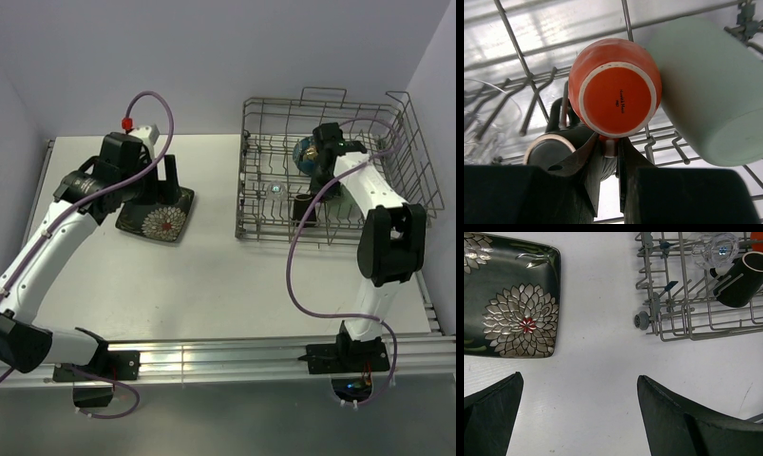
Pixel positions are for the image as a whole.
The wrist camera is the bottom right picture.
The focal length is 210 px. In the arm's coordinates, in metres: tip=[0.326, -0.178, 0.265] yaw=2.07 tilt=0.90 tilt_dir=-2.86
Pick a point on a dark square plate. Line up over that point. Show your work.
Dark square plate: pixel (496, 292)
Spot straight below the gripper: (549, 360)
Offset right in the picture ≈ -0.090 m
Offset up in the picture ≈ 0.116 m
Picture right, in the arm's axes = (cos(yaw), sin(yaw)) = (cos(2.07), sin(2.07)) = (-0.479, 0.878)
Picture up, in the arm's axes = (-sin(yaw), cos(yaw)) = (-0.878, -0.479)
Move = offset right * picture right + offset up * picture up = -0.090 * (-0.479, 0.878) + 0.116 * (-0.878, -0.479) = (-0.059, -0.135) m
Goal = tip + move = (0.326, -0.178) + (-0.059, -0.135) = (0.267, -0.313) m
Length of the move = sqrt((-0.059)^2 + (-0.135)^2) = 0.147 m
Lined up to begin with (within 0.02 m)? 0.147 >= 0.02, so no
